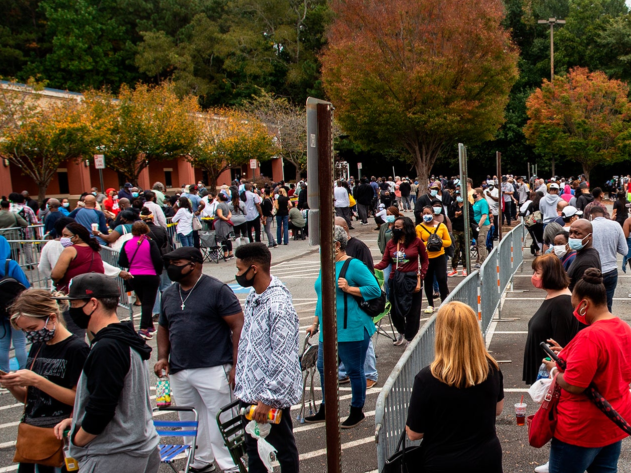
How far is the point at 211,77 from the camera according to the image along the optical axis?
187ft

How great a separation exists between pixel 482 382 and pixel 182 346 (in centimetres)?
280

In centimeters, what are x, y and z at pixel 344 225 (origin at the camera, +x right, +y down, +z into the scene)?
(35, -12, 773)

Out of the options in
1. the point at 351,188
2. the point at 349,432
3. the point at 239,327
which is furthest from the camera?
the point at 351,188

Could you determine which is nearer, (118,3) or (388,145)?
(388,145)

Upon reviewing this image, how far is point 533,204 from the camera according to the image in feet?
63.1

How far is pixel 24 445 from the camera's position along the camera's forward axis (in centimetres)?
414

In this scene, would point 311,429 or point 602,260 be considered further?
point 602,260

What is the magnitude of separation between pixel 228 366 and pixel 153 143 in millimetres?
26802

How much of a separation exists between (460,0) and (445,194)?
10720mm

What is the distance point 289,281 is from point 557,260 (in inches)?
431

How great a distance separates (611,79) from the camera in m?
43.8

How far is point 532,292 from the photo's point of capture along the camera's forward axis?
13.4m

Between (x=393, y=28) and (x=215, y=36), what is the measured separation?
30.4 m

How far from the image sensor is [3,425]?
764 centimetres

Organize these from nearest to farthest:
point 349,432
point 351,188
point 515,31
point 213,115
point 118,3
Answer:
point 349,432, point 351,188, point 213,115, point 515,31, point 118,3

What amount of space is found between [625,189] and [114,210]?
19781 mm

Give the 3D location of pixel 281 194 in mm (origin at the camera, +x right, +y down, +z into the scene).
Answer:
(-1050, -1380, 23072)

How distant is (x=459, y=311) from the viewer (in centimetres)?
332

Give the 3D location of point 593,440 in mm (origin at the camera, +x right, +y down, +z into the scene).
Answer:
(1618, 1188, 3745)

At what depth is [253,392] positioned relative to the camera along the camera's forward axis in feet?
15.4

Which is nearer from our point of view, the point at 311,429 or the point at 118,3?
the point at 311,429

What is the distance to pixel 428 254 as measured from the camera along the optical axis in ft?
35.2
